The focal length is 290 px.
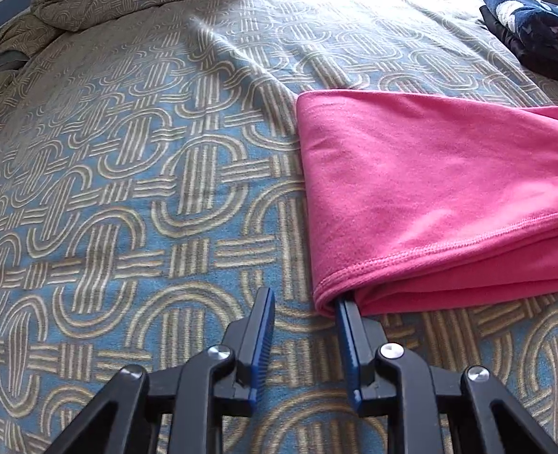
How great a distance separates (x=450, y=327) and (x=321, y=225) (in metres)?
0.08

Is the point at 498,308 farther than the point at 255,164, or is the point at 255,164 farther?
the point at 255,164

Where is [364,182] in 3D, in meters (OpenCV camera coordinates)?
(0.042, -0.022, 0.138)

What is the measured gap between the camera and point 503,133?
5.82 inches

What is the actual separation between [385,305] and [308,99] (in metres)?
0.14

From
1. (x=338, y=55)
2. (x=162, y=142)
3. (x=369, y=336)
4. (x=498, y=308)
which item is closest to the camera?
(x=369, y=336)

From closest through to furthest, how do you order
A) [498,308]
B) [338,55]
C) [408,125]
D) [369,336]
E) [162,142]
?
[369,336] < [498,308] < [408,125] < [162,142] < [338,55]

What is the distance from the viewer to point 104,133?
0.22 meters

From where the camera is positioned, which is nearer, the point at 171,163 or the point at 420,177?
the point at 420,177

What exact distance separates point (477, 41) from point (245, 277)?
0.43 m

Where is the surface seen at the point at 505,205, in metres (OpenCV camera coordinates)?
(0.117, -0.011, 0.118)

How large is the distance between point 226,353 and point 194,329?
0.06 m

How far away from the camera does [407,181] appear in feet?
0.45

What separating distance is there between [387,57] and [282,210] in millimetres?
217

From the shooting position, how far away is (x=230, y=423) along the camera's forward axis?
10.3 centimetres

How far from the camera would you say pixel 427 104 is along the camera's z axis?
170 millimetres

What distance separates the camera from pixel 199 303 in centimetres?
13.5

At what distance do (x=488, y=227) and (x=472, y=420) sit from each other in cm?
9.2

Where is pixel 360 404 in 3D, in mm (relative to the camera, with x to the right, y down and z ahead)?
(21, 48, 66)

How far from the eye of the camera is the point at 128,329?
0.426 ft

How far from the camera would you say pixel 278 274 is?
0.14 m

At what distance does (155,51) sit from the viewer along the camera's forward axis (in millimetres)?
310

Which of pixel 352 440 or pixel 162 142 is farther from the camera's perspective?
pixel 162 142
